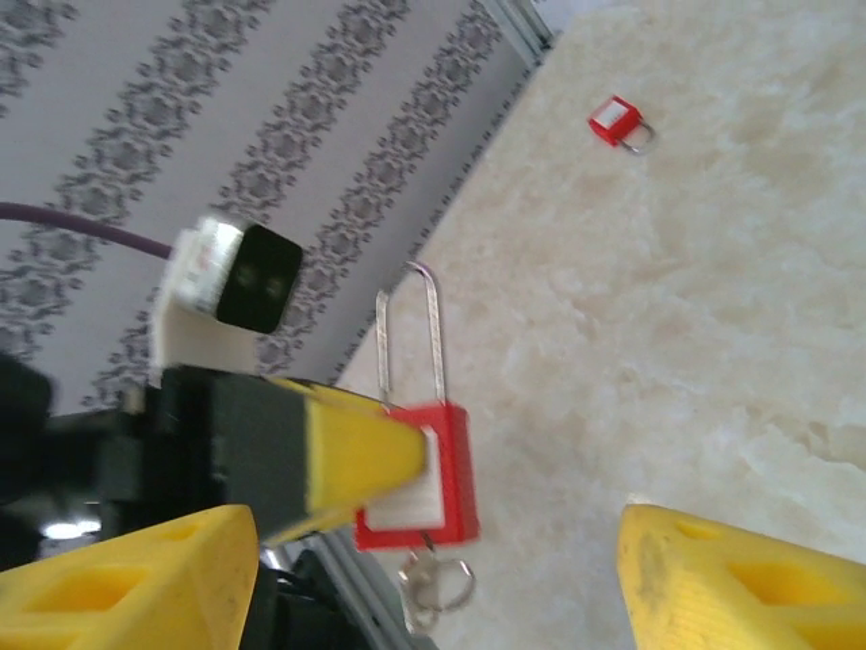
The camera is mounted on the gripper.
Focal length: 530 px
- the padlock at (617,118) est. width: 4 centimetres
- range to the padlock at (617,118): 54 centimetres
